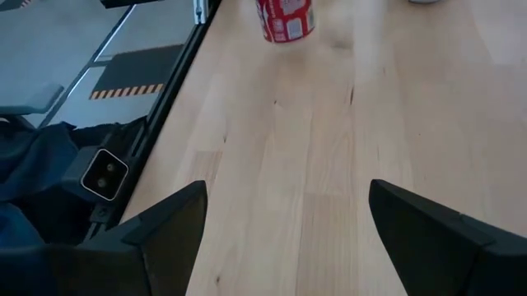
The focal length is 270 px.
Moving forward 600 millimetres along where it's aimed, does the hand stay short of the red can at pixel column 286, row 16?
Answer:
No.
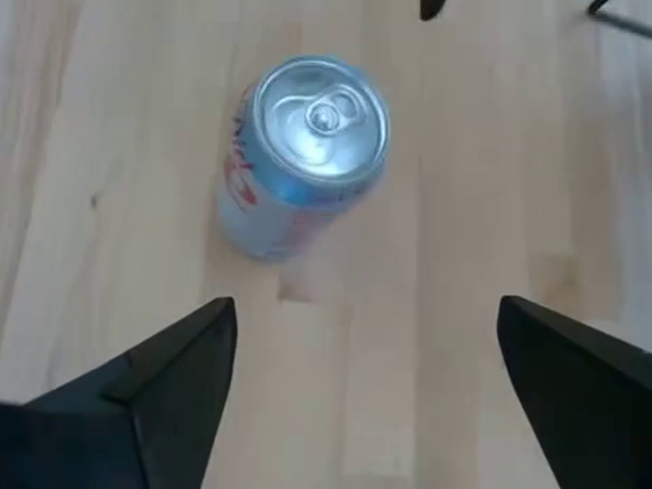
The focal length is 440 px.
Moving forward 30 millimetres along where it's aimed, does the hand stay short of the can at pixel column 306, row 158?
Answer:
Yes.
